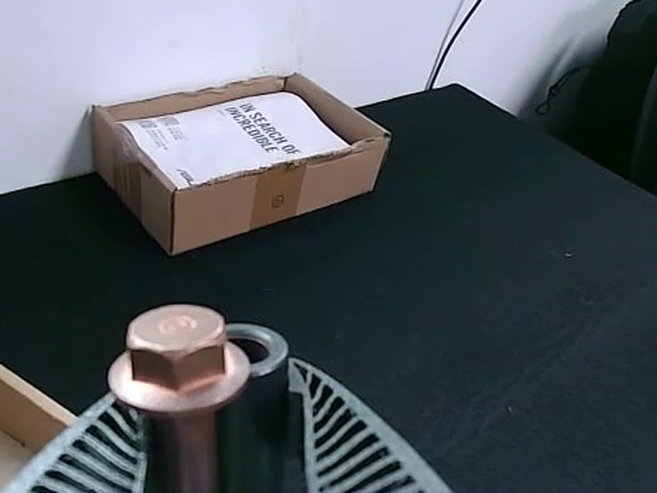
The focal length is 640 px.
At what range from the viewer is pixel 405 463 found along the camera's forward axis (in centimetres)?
9.7

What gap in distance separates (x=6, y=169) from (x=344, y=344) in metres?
0.284

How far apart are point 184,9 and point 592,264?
1.305ft

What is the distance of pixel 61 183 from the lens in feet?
1.602

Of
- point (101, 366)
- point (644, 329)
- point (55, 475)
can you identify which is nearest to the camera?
point (55, 475)

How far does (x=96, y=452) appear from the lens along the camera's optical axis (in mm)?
99

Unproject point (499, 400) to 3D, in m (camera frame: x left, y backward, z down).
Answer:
(-0.108, -0.413, 0.097)

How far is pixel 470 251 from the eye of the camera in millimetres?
539

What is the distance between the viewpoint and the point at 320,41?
630mm

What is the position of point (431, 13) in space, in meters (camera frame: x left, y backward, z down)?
(-0.112, -0.729, -0.255)

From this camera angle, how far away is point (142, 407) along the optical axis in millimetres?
103

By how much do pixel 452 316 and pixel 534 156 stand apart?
0.329m

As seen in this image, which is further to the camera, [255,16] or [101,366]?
[255,16]

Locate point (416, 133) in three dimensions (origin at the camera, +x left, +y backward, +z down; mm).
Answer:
(-94, -698, -119)

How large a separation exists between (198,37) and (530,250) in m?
0.329

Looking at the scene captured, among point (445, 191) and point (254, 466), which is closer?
point (254, 466)

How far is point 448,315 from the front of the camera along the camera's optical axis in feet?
1.528

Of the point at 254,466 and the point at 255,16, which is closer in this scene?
the point at 254,466

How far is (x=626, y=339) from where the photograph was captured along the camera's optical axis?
497mm

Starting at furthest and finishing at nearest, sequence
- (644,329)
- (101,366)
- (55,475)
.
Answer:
(644,329), (101,366), (55,475)

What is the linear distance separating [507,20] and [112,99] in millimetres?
536

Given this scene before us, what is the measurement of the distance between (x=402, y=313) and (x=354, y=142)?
0.630 ft

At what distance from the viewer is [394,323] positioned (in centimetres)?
44.5
